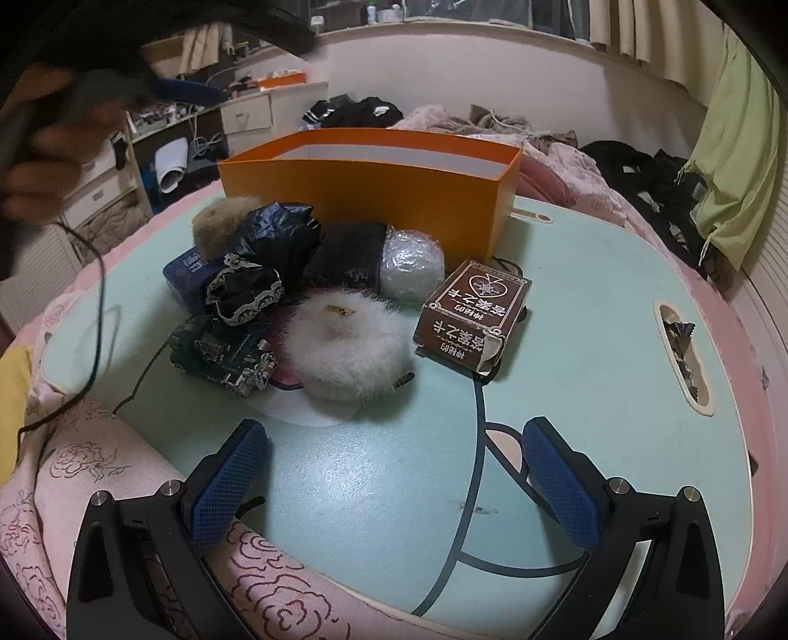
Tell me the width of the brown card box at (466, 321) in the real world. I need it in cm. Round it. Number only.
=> 4
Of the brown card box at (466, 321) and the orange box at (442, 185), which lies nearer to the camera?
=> brown card box
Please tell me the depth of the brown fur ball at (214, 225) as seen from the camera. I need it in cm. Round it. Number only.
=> 16
